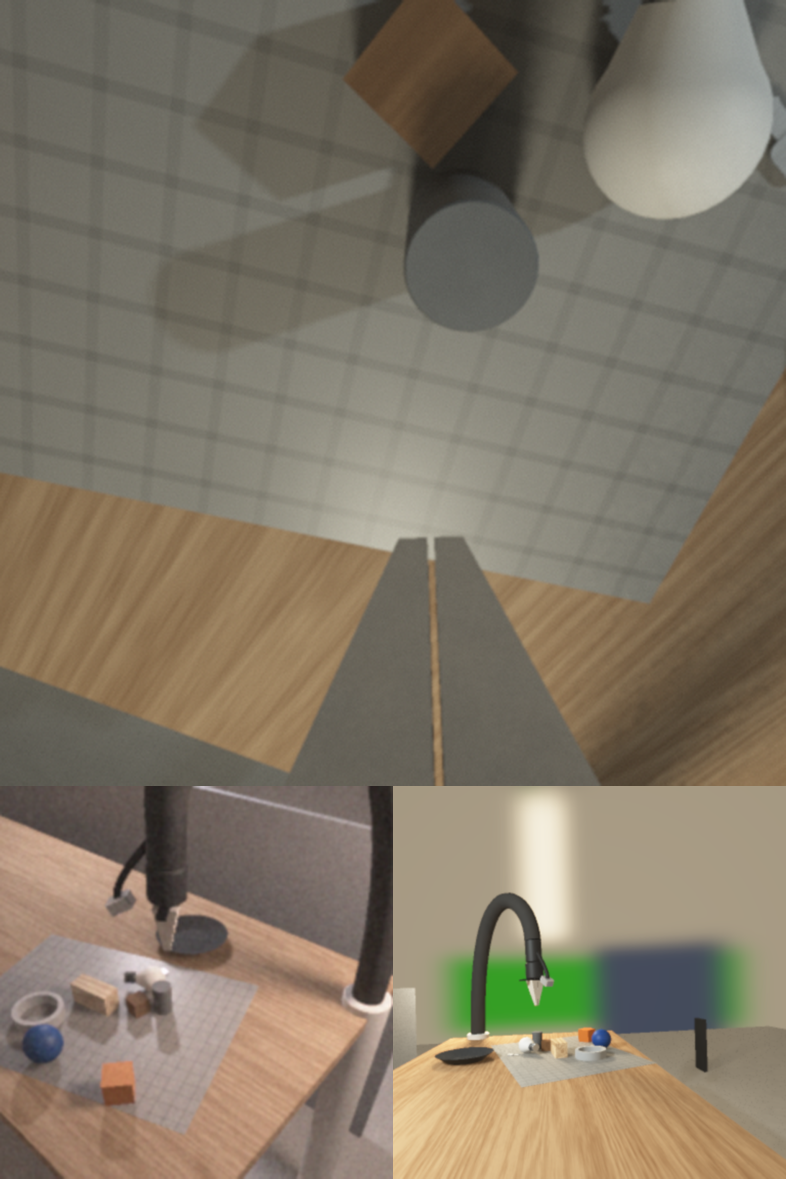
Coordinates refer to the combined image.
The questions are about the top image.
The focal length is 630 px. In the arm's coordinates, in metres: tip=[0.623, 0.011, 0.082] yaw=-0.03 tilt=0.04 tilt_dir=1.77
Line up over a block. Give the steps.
Block: pixel (429, 74)
Spot straight below the gripper: (426, 273)
Error right in the image ~ 0.003 m
Error up in the image ~ 0.064 m
Image right, in the arm's axes = (cos(yaw), sin(yaw)) = (cos(-0.03), sin(-0.03)) = (1.000, -0.030)
Image up, in the arm's axes = (-sin(yaw), cos(yaw)) = (0.030, 1.000)
Move = error right * image right + error up * image up = 0.003 * (1.000, -0.030) + 0.064 * (0.030, 1.000) = (0.005, 0.064) m
New position = tip + move = (0.623, 0.011) + (0.005, 0.064) = (0.628, 0.075) m
Distance to move = sqrt(0.005**2 + 0.064**2) = 0.064 m
Already lined up (within 0.02 m)? 0.064 >= 0.02, so no
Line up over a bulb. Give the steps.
Bulb: pixel (679, 108)
Spot straight below the gripper: (426, 273)
Error right in the image ~ 0.066 m
Error up in the image ~ 0.055 m
Image right, in the arm's axes = (cos(yaw), sin(yaw)) = (cos(-0.03), sin(-0.03)) = (1.000, -0.030)
Image up, in the arm's axes = (-sin(yaw), cos(yaw)) = (0.030, 1.000)
Move = error right * image right + error up * image up = 0.066 * (1.000, -0.030) + 0.055 * (0.030, 1.000) = (0.068, 0.053) m
New position = tip + move = (0.623, 0.011) + (0.068, 0.053) = (0.691, 0.064) m
Distance to move = sqrt(0.068**2 + 0.053**2) = 0.086 m
Already lined up (within 0.02 m)? 0.086 >= 0.02, so no
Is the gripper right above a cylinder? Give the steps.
Cylinder: pixel (467, 253)
Spot straight below the gripper: (426, 273)
Error right in the image ~ 0.011 m
Error up in the image ~ 0.022 m
Image right, in the arm's axes = (cos(yaw), sin(yaw)) = (cos(-0.03), sin(-0.03)) = (1.000, -0.030)
Image up, in the arm's axes = (-sin(yaw), cos(yaw)) = (0.030, 1.000)
Move = error right * image right + error up * image up = 0.011 * (1.000, -0.030) + 0.022 * (0.030, 1.000) = (0.012, 0.022) m
New position = tip + move = (0.623, 0.011) + (0.012, 0.022) = (0.635, 0.033) m
Distance to move = sqrt(0.012**2 + 0.022**2) = 0.025 m
Lined up (within 0.02 m)? 0.025 >= 0.02, so no
